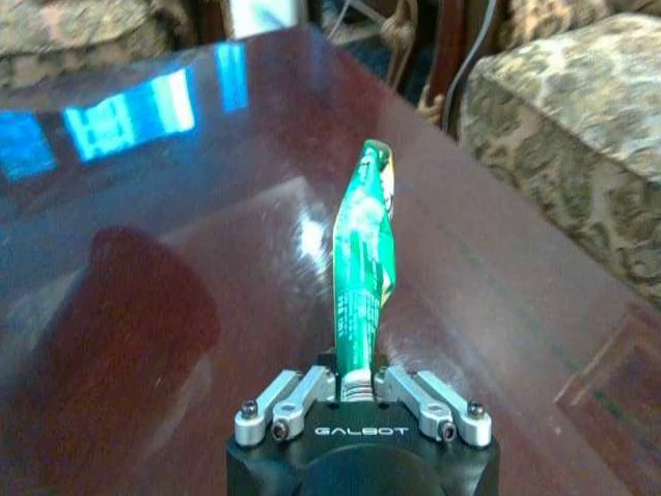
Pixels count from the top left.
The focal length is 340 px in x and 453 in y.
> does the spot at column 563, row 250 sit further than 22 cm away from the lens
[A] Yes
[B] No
A
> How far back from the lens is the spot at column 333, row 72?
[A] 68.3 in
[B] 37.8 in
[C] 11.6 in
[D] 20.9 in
D
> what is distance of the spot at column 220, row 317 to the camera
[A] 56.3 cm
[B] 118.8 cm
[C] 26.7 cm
C
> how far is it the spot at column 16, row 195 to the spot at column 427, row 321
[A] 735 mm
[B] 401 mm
B
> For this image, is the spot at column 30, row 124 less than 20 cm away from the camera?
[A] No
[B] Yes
A
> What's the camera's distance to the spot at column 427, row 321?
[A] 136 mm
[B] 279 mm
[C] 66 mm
B
